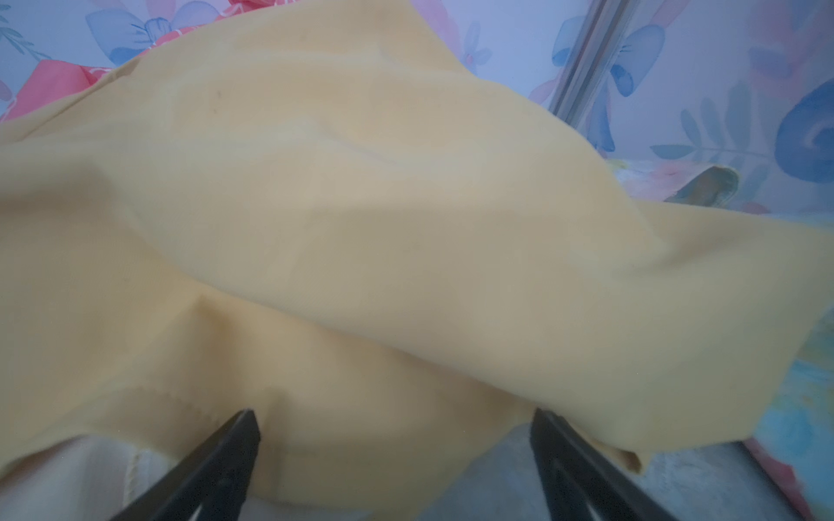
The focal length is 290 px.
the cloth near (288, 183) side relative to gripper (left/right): Left.
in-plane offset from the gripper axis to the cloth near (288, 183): 3.5 centimeters left; 6.4 centimeters up.
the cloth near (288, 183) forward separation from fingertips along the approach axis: 4.0 centimeters.
